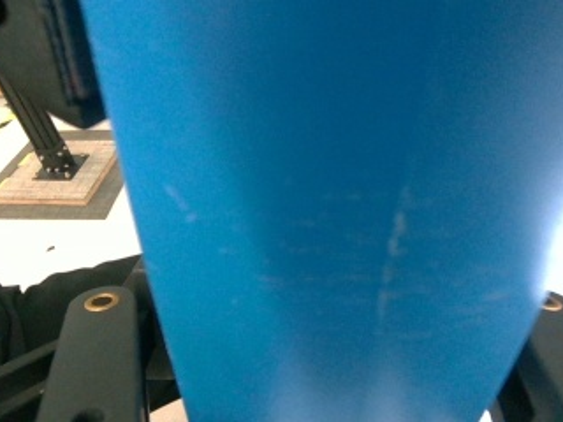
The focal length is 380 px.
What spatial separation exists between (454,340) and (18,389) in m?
0.07

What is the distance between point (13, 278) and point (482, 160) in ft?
5.33

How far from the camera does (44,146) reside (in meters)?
1.68

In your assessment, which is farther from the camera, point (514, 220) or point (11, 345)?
point (11, 345)

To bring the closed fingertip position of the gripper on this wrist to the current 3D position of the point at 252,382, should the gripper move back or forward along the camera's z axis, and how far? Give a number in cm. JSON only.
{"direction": "back", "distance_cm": 5.5}

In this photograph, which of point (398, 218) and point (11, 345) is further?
point (11, 345)

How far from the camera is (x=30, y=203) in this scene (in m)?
1.62

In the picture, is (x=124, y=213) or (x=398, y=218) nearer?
(x=398, y=218)

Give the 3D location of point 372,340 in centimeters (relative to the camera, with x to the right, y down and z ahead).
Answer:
(1.2, 1.7, 5.1)

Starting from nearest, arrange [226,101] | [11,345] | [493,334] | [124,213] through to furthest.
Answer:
[226,101] < [493,334] < [11,345] < [124,213]

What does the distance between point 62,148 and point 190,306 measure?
2.00m

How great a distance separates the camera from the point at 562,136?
39mm

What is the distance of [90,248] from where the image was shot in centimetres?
140.4

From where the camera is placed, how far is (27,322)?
1.291 ft

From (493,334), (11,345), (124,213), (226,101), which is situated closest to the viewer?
(226,101)

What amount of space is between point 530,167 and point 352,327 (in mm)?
27

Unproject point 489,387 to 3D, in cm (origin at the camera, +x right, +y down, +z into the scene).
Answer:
(3.5, 3.0, 6.5)

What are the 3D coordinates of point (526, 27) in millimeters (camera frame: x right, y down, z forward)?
(20, -15, 32)

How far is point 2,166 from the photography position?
187.6cm

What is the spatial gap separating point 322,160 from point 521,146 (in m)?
0.02

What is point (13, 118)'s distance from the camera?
2.28 m

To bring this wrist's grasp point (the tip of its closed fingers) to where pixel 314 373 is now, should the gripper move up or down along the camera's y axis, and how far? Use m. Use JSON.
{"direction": "down", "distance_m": 0.017}

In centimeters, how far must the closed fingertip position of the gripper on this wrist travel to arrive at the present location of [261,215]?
7.3

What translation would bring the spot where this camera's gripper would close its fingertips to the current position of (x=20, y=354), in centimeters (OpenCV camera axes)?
(-26.7, 13.9, 25.9)

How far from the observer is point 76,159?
184.8 cm

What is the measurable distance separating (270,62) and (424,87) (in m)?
0.01

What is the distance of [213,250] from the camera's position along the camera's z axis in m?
0.04
